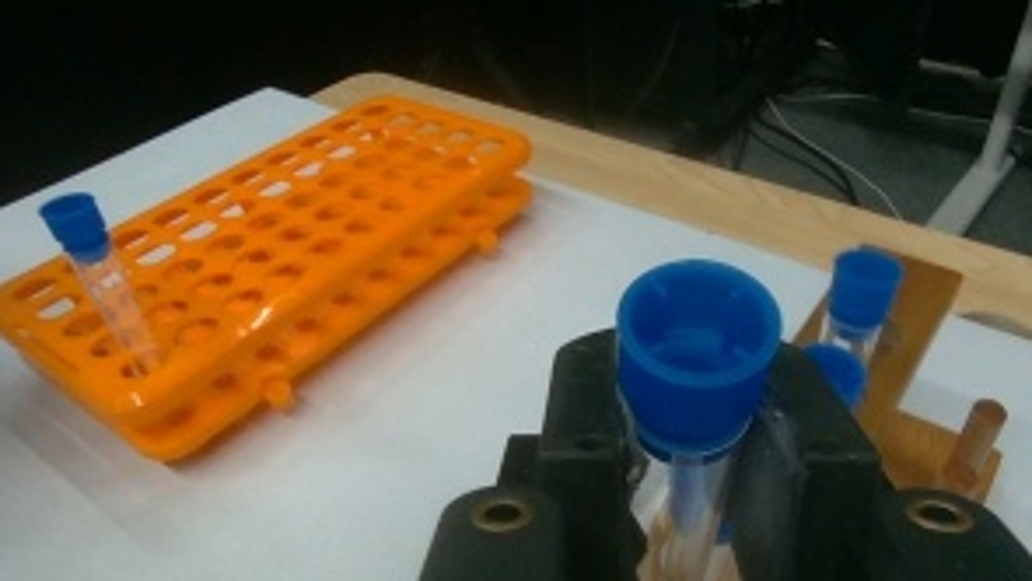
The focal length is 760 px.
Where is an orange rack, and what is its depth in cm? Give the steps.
Position in the image: (278, 257)
Opposite edges: (60, 387), (526, 153)
Apparent span = sqrt((526 - 60)^2 + (387 - 153)^2) = 521 px
Real span ≈ 23.6 cm
Depth = focal length * real span / apparent span = 760 * 23.6 / 521 = 34.4 cm
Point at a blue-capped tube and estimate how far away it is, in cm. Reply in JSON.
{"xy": [697, 313], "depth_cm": 8.4}
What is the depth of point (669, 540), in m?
0.092
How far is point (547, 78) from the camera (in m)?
1.569
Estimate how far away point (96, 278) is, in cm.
25.7
